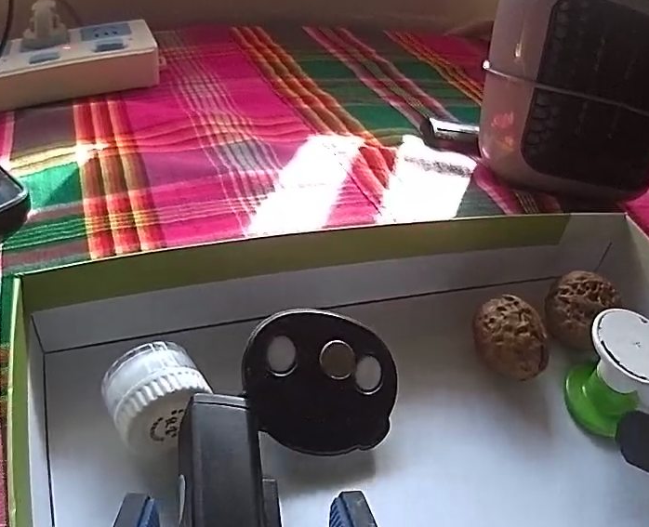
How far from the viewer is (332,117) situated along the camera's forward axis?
33.1cm

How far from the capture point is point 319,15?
1.615 feet

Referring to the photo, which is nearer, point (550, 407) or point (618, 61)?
point (550, 407)

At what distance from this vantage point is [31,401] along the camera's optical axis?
137 millimetres

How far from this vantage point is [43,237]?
0.701 feet

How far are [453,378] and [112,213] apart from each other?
15.2 cm

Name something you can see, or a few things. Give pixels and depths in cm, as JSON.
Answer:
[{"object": "green spool", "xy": [610, 369], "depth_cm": 16.8}, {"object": "power strip", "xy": [41, 77], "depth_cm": 30.2}, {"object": "fan", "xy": [587, 72], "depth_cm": 25.1}]

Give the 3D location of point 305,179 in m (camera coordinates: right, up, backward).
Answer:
(-0.008, 0.039, -0.267)

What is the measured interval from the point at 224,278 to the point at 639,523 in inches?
6.24

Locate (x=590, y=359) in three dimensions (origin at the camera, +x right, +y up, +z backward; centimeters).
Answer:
(10.4, -3.3, -20.3)

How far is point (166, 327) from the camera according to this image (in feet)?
0.586

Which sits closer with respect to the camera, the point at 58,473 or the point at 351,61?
the point at 58,473

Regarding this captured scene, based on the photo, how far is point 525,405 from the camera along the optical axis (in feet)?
0.603

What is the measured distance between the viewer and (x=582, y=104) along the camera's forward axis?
0.261 metres

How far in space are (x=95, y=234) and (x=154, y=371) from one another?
0.332 ft

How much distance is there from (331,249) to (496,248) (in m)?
0.068

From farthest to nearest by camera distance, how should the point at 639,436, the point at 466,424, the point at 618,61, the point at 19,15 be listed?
the point at 19,15, the point at 618,61, the point at 466,424, the point at 639,436

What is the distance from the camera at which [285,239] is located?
0.177 m
